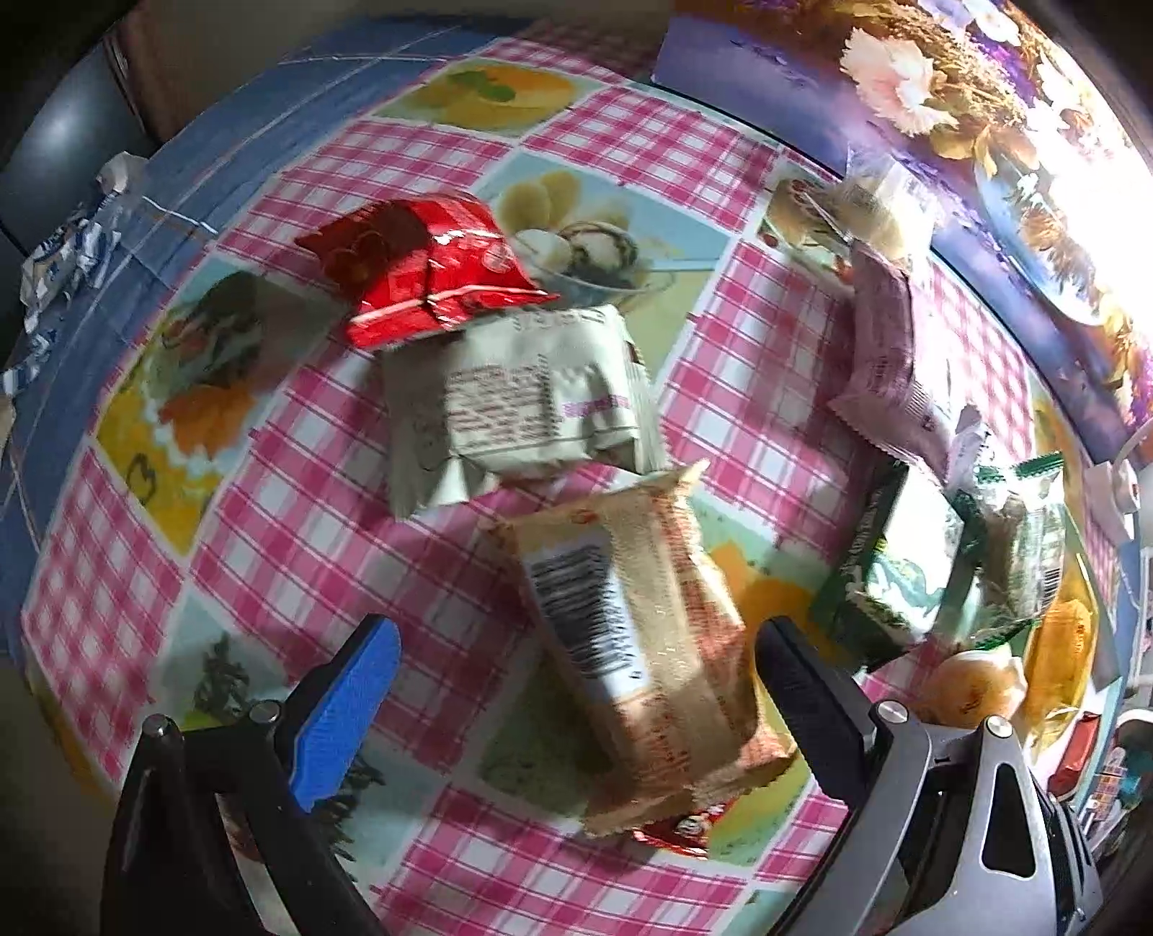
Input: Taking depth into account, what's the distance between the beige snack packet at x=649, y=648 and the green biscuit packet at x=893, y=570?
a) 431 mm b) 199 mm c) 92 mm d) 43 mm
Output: c
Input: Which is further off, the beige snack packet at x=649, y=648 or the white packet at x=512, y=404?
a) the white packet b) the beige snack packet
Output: a
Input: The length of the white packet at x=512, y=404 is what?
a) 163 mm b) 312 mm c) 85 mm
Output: c
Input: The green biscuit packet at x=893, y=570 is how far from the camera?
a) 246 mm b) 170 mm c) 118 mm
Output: c
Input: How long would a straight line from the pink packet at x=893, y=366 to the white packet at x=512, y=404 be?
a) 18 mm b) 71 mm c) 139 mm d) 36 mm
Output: c
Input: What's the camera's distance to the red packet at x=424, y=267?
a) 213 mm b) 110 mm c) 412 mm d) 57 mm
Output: b
